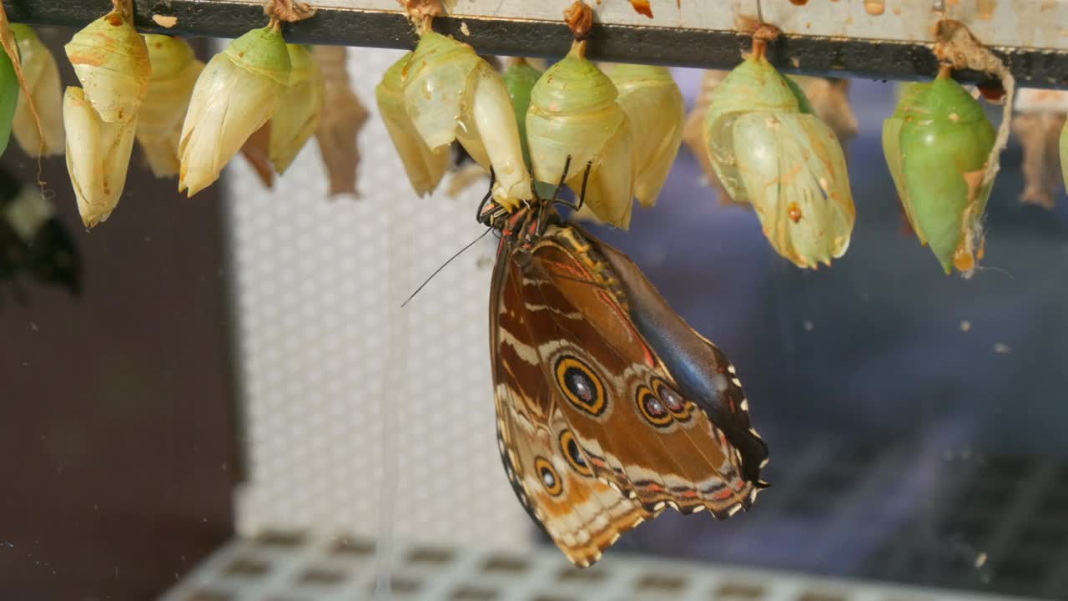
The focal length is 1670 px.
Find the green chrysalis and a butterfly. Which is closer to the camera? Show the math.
Green chrysalis: pixel (941, 167), depth ≈ 26.9 cm
Butterfly: pixel (607, 388), depth ≈ 30.5 cm
Comparison: 26.9 < 30.5
Closer to the camera: green chrysalis
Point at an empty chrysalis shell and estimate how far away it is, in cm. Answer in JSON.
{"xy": [780, 163], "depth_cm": 27.0}
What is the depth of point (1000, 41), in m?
0.258
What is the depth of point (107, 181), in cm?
29.3
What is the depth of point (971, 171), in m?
0.268
